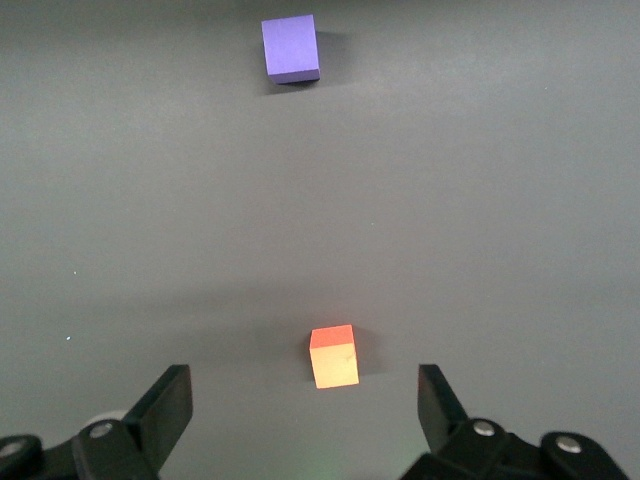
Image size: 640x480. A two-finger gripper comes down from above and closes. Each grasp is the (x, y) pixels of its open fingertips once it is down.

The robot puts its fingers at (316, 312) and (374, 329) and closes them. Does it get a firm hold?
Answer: No

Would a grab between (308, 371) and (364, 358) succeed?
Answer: Yes

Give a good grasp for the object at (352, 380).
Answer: [[307, 358], [362, 351]]

